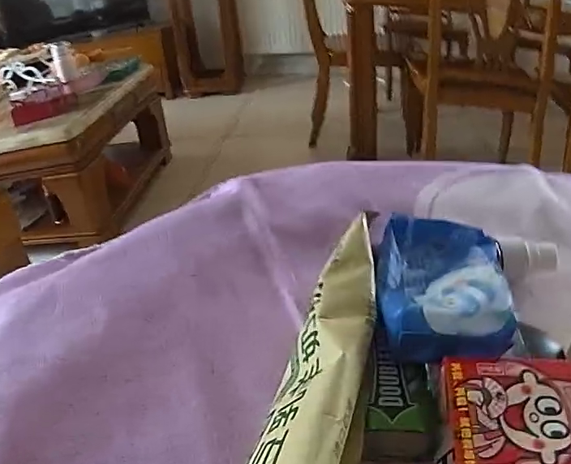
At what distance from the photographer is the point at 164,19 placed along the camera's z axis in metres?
3.154

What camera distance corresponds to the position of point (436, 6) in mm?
1441

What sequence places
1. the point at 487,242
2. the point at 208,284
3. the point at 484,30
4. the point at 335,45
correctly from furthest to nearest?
1. the point at 335,45
2. the point at 484,30
3. the point at 208,284
4. the point at 487,242

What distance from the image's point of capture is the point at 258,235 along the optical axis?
27.6 cm

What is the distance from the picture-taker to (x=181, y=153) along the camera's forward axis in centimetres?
236.8

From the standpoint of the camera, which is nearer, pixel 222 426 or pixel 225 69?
pixel 222 426

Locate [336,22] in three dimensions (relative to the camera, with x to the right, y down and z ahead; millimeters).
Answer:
(356, -1428, 3171)

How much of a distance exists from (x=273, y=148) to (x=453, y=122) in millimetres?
997

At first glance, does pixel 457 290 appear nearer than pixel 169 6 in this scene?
Yes

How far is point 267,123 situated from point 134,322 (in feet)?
8.127

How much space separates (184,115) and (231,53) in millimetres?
604

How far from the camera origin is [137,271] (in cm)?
25.6

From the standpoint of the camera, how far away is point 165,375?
0.653 ft

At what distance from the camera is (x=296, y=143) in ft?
7.768

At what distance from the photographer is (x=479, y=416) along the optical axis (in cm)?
13.8

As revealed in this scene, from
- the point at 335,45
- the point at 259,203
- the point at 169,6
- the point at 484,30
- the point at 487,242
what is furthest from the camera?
the point at 169,6

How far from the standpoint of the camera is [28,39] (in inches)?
128.14

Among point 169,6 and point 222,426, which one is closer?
point 222,426

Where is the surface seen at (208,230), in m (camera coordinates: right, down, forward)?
(-0.043, -0.001, 0.281)

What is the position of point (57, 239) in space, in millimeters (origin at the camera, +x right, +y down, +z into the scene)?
(-812, 0, 1677)

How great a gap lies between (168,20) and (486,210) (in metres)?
3.292

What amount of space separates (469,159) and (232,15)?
1808 millimetres

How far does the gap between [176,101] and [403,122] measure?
145.1cm
